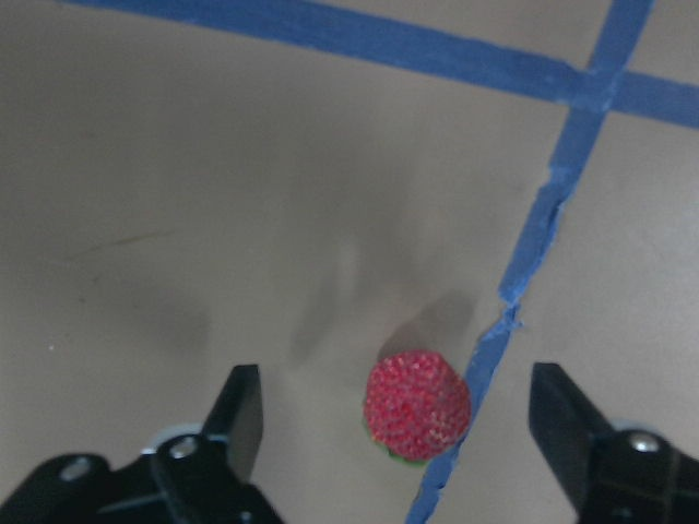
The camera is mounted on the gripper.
How far does the spot at pixel (673, 402) sit from the spot at pixel (128, 292)?
a. 12 centimetres
b. 18 centimetres
b

How far does the spot at pixel (11, 153) sit from the spot at pixel (476, 218)?
a. 8 centimetres
b. 12 centimetres
b

How far does the spot at pixel (239, 295) sit from the spot at pixel (473, 226)?
a. 3 centimetres
b. 27 centimetres
c. 7 centimetres
d. 14 centimetres
c

please estimate depth for the spot at pixel (476, 218)
a. 29 centimetres
b. 14 centimetres
b

